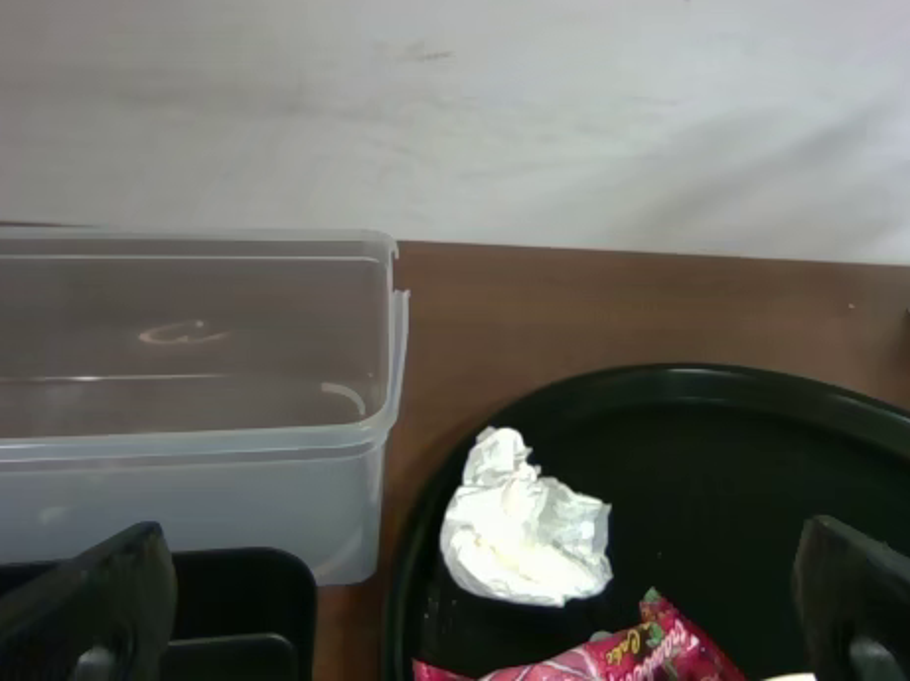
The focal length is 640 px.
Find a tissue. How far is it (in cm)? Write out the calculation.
Position in the image: (524, 529)
Edge pixels: (452, 495), (605, 555)
Apparent size = √((605 − 452)² + (555 − 495)²) = 164 px
Real size ≈ 7.5 cm
Distance = focal length × real size / apparent size = 640 × 7.5 / 164 = 29.3 cm
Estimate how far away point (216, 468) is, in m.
0.22
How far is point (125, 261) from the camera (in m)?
0.36
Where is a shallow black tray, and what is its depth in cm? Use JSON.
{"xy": [721, 453], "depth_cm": 38.0}
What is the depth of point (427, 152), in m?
0.59
